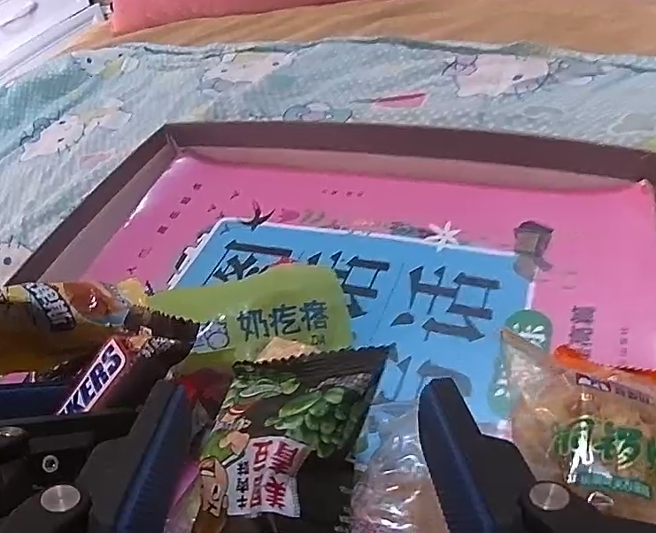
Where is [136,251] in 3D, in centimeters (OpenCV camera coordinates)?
(-10.6, -0.8, 28.9)

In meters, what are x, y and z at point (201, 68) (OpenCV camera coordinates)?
(-0.118, -0.186, 0.478)

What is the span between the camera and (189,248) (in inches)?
11.16

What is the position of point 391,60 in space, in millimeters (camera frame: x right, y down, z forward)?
(51, -163, 409)

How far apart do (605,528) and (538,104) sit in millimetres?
312

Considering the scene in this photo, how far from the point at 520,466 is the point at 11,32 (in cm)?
160.5

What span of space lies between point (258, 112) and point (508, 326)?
249mm

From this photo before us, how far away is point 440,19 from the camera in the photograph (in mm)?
450

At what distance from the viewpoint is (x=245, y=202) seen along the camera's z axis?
30.2 cm

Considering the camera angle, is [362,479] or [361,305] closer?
[362,479]

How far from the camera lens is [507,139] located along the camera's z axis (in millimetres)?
256

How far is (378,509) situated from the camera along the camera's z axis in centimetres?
13.4

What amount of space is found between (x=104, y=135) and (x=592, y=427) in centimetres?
41.4

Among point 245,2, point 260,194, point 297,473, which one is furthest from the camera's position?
point 245,2

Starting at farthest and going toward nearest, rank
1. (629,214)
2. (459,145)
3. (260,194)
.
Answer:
(260,194) > (459,145) > (629,214)

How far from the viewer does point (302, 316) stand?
0.681ft

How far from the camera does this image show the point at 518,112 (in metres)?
0.33

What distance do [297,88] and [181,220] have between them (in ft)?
0.53

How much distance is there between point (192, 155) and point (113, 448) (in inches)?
10.77

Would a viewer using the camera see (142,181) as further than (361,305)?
Yes

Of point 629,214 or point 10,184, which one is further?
point 10,184

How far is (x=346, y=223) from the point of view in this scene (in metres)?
0.27

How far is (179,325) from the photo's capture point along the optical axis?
0.18 metres
